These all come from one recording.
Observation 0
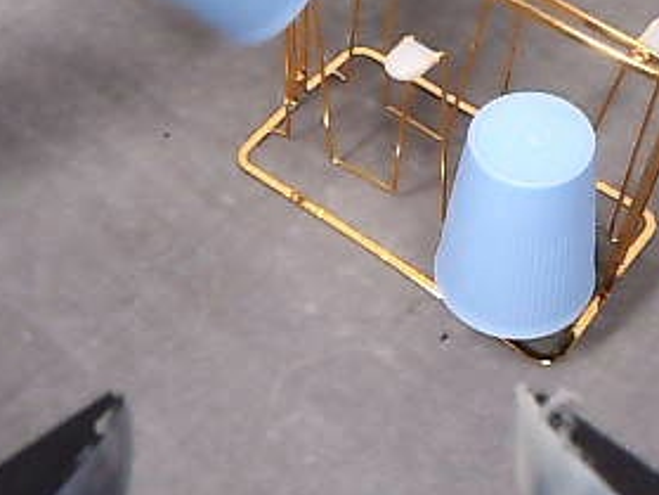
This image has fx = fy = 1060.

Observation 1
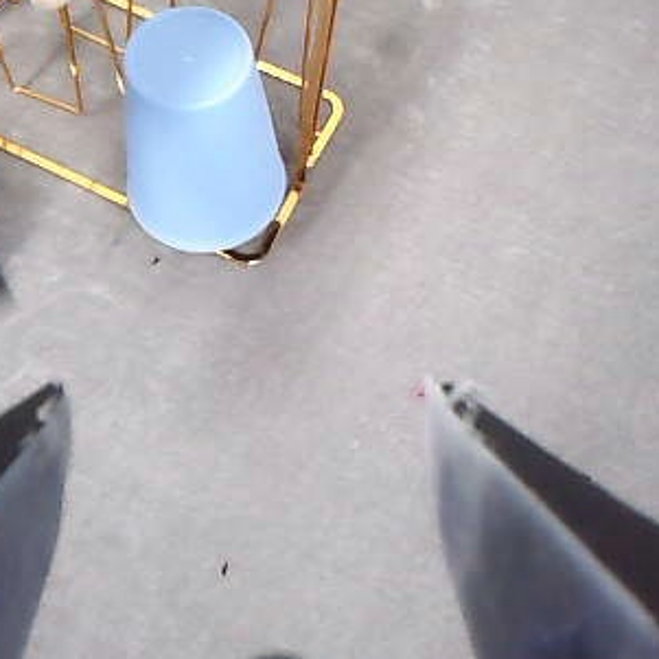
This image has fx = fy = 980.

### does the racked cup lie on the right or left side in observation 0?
right

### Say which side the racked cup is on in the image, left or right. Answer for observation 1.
left

